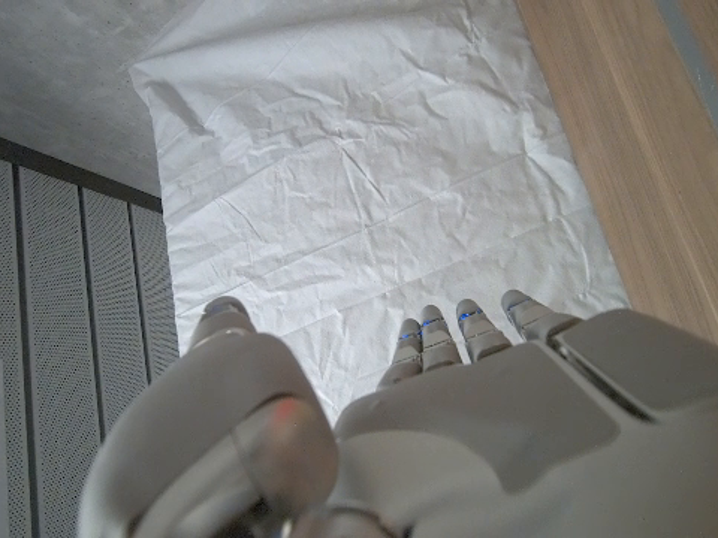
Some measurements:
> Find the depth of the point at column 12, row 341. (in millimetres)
1070 mm.
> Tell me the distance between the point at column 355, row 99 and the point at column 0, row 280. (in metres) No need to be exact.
1.25 m.
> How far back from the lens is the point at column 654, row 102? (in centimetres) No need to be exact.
31 cm.
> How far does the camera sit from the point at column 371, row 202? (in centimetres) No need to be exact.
63 cm.
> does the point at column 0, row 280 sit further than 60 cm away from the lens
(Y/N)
Y.
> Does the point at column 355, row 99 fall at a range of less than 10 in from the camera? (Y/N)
N.
